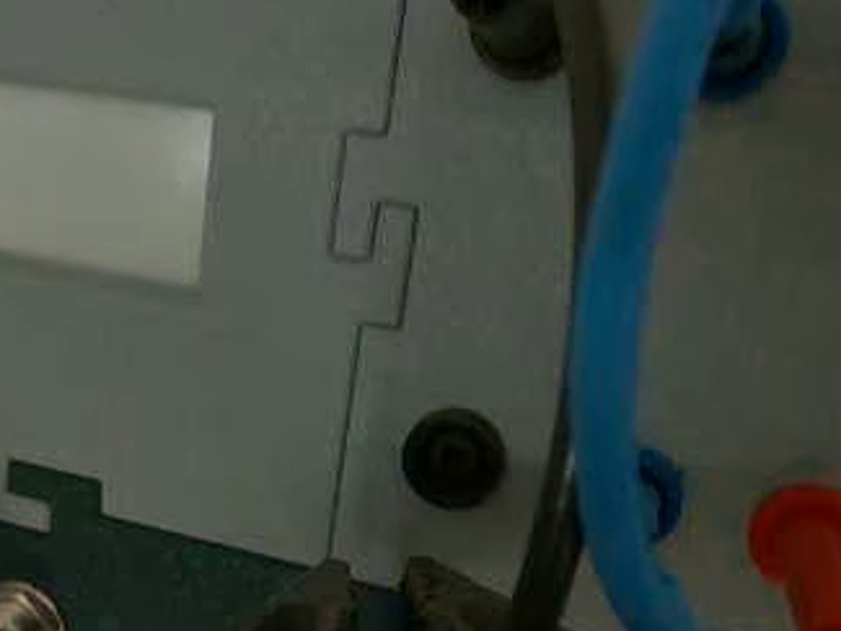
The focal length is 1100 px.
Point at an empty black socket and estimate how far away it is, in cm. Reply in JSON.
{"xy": [451, 456], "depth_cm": 14.7}
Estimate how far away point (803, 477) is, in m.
0.135
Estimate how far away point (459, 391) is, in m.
0.146
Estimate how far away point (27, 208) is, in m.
0.159
